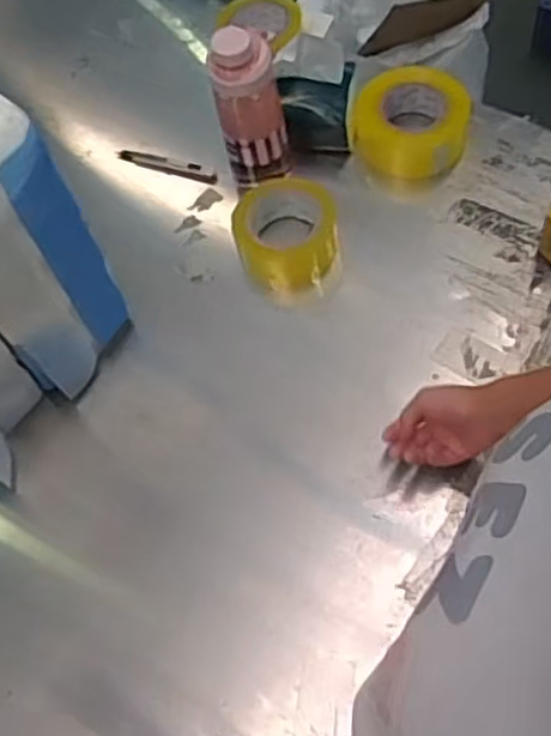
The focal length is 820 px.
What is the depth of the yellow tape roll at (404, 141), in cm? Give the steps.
Edge pixels: (348, 122), (471, 122)
Actual size ≈ 15.0 cm
Size in pixels = 471 − 348 = 123 px
Distance from the camera = focal length × actual size / size in pixels = 820 × 15.0 / 123 = 100.0 cm
